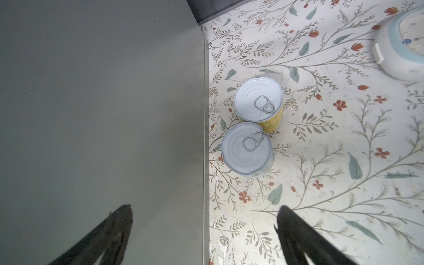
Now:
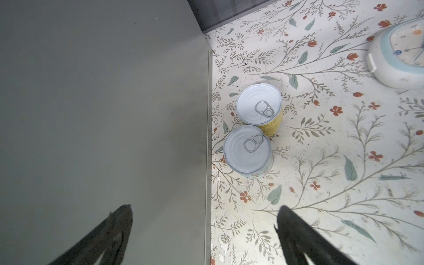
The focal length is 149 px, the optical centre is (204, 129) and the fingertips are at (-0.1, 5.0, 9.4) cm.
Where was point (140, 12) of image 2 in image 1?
out of view
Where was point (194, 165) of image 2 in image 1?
[191, 165]
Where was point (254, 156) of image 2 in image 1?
[254, 155]
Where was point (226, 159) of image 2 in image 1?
[224, 159]
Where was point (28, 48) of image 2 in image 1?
out of view
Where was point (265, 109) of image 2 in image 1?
[265, 104]
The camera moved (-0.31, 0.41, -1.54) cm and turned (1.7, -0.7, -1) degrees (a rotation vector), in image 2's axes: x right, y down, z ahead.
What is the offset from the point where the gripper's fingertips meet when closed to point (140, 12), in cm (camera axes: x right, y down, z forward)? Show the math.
Match in image 1: out of view, so can't triangulate
Depth by eye ≈ 18.8 cm
Right of the camera ≈ -8.1 cm
Down from the camera ≈ -13.9 cm
Offset = (right, down, depth) - fingertips = (-8.1, -13.9, 18.8) - (-0.1, 5.0, 9.4) = (-8.0, -18.9, 9.4) cm
Between the fingers? no
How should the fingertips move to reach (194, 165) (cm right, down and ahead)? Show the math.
Match in image 1: (191, 165)
Lens distortion: small
Corrected for the turn = (191, 165) rotated by (-1.7, 0.7, 1) degrees = (192, 169)
Parallax in y = 169 - 165 = 4 px, too small to triangulate
Depth by eye ≈ 26.5 cm
Right of the camera ≈ -1.7 cm
Down from the camera ≈ 6.1 cm
Offset = (right, down, depth) - fingertips = (-1.7, 6.1, 26.5) - (-0.1, 5.0, 9.4) = (-1.6, 1.1, 17.1) cm
Between the fingers? no
